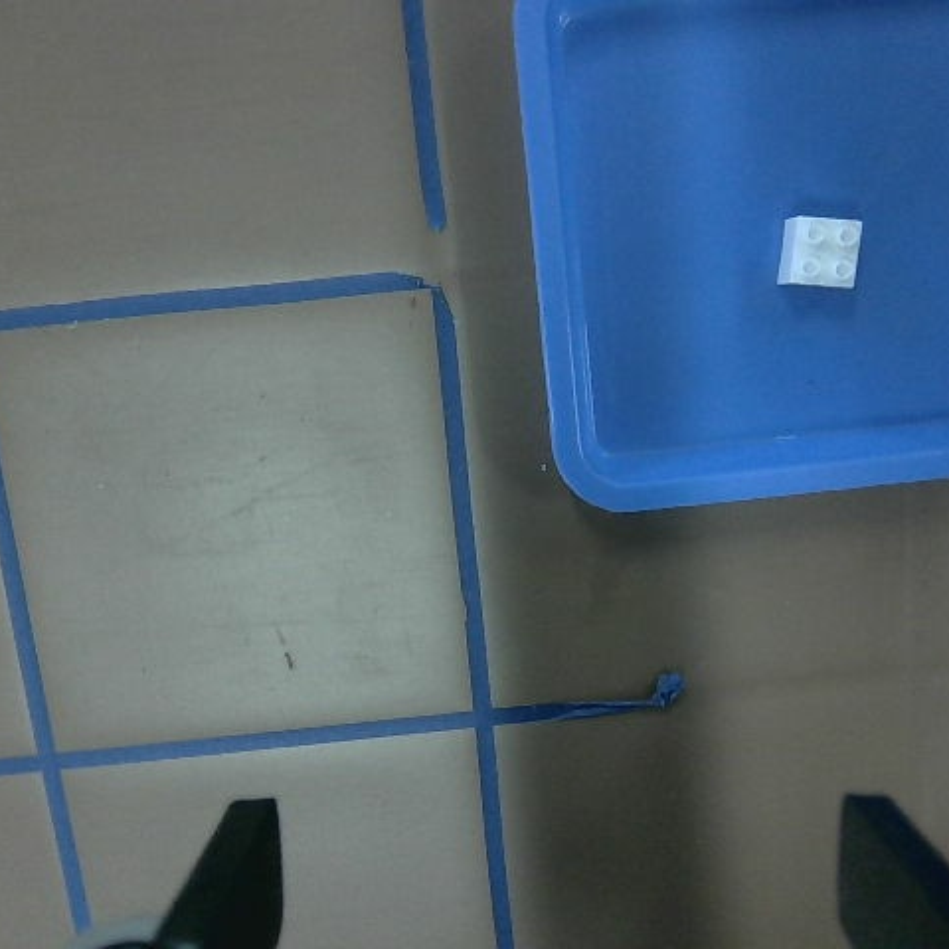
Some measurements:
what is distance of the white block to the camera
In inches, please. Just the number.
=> 18
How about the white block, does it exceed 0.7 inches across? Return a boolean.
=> True
